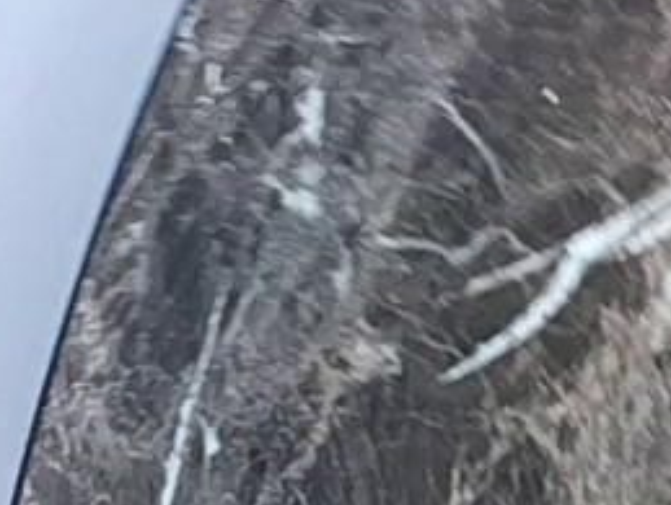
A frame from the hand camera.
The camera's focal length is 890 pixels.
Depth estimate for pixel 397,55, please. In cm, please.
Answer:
25.9 centimetres
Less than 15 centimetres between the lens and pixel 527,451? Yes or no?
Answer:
no
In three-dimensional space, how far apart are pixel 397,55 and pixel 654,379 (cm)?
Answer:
12.4 centimetres
